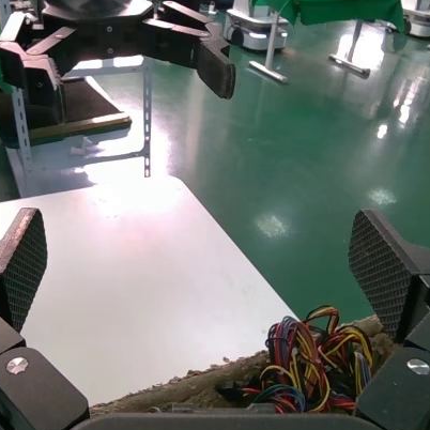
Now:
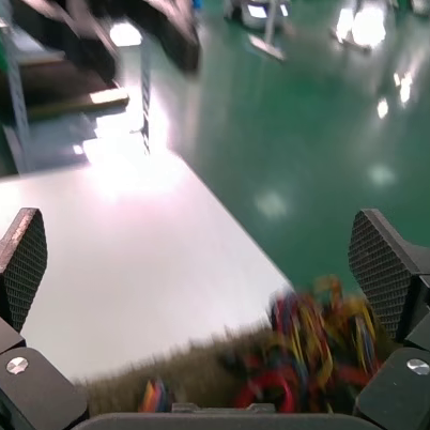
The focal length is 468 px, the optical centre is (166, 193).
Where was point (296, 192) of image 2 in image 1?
[297, 213]
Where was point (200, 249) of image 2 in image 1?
[200, 273]
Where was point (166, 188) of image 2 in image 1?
[167, 211]
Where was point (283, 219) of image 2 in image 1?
[284, 242]
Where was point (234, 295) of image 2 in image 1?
[234, 320]
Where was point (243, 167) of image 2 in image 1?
[243, 188]
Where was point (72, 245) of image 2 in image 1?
[72, 268]
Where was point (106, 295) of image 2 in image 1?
[106, 319]
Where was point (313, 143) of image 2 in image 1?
[313, 165]
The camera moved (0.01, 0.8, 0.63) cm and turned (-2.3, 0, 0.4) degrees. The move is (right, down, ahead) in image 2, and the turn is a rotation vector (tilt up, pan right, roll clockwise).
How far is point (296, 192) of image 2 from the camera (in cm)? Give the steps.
Same point in image 1: (297, 213)
Lens distortion: small
Corrected for the turn = (297, 213) rotated by (2.3, 0, -0.4) degrees = (297, 193)
Disparity in x = 297 - 296 = 1 px, too small to triangulate
Estimated depth ~ 197.7 cm
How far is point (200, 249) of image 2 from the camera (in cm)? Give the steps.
Same point in image 1: (200, 273)
Lens distortion: small
Corrected for the turn = (200, 273) rotated by (2.3, 0, -0.4) degrees = (200, 254)
Disparity in y = 254 - 249 = 5 px, too small to triangulate
Estimated depth ~ 77.1 cm
